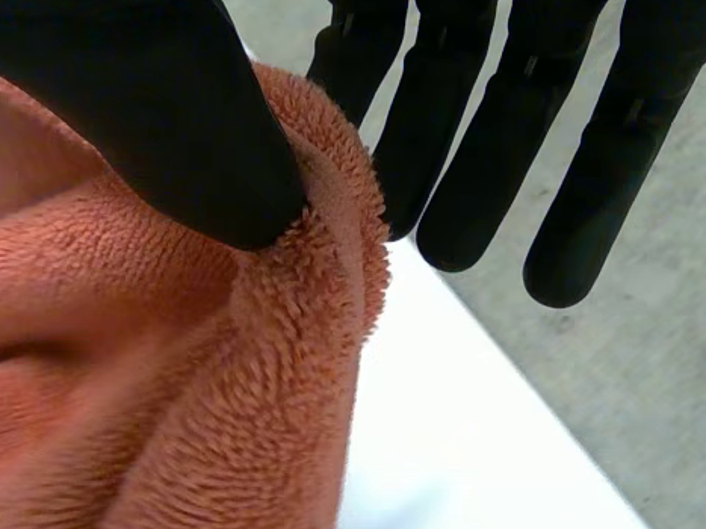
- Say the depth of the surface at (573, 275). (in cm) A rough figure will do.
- 12 centimeters
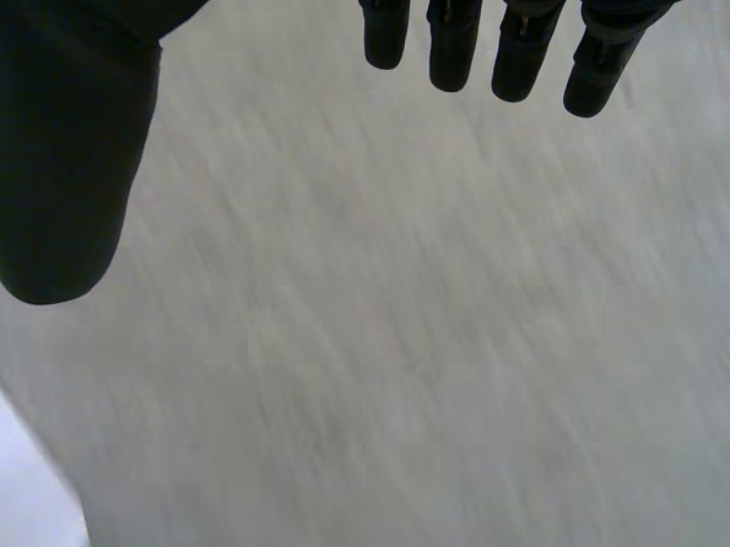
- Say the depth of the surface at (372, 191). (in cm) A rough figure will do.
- 56 centimeters
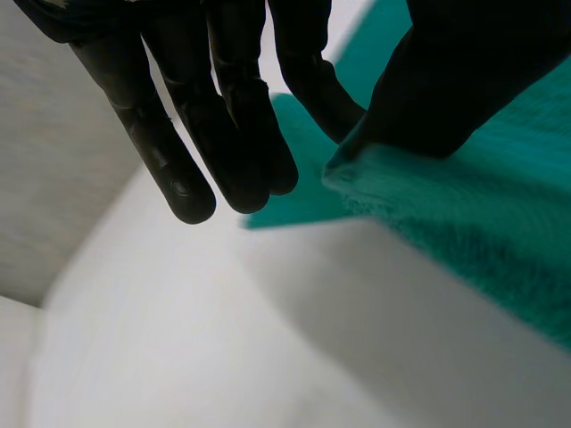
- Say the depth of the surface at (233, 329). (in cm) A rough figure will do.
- 25 centimeters
